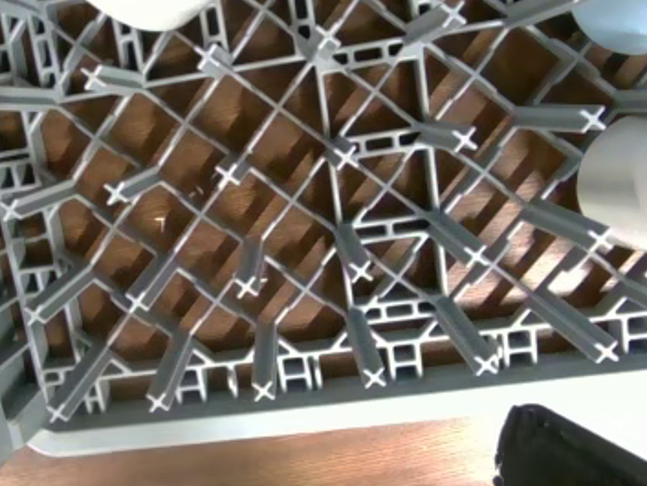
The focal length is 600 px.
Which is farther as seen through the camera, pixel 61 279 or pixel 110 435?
pixel 110 435

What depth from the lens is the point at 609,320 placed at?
1.253ft

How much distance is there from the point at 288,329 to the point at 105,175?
150 millimetres

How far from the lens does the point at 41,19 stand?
0.314 meters

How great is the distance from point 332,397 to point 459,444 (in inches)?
3.89

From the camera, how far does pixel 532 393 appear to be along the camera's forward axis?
0.374 m

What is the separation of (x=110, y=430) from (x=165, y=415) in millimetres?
36

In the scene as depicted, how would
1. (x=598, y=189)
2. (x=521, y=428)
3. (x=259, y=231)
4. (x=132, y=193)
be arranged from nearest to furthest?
(x=521, y=428)
(x=132, y=193)
(x=598, y=189)
(x=259, y=231)

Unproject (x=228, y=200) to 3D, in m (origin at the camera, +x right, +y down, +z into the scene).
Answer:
(-0.059, -0.026, 0.361)

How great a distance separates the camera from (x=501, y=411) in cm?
40.9

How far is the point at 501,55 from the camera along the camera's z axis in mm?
348

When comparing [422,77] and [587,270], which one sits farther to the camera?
[587,270]

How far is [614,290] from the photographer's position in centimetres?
38.3

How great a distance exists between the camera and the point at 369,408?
0.370 m

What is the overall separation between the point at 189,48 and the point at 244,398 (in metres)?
0.215

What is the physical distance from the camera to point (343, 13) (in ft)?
1.073

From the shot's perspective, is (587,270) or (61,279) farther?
(587,270)

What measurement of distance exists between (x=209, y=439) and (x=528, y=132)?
0.863 feet

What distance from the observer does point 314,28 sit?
32.5cm

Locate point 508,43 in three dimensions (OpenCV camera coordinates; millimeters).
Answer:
(101, -112, 347)

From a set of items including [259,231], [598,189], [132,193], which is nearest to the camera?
[132,193]

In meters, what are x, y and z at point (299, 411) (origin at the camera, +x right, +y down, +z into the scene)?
(-0.016, 0.101, 0.366)

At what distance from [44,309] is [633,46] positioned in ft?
1.070
